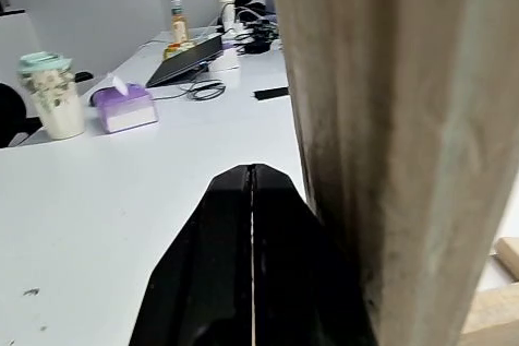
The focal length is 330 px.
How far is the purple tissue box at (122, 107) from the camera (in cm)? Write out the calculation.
Real size ≈ 10.2 cm
Edges: (98, 114), (152, 100)
Size in pixels = √((152 - 98)² + (114 - 100)²) = 56 px
Distance = focal length · real size / size in pixels = 330 · 10.2 / 56 = 60.1 cm
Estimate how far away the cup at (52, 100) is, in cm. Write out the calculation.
Real size ≈ 15.6 cm
Edges: (41, 52), (61, 138)
Size in pixels = √((61 - 41)² + (138 - 52)²) = 88 px
Distance = focal length · real size / size in pixels = 330 · 15.6 / 88 = 58.5 cm
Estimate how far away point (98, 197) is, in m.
0.438
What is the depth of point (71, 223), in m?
0.394
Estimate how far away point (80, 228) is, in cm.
38.3
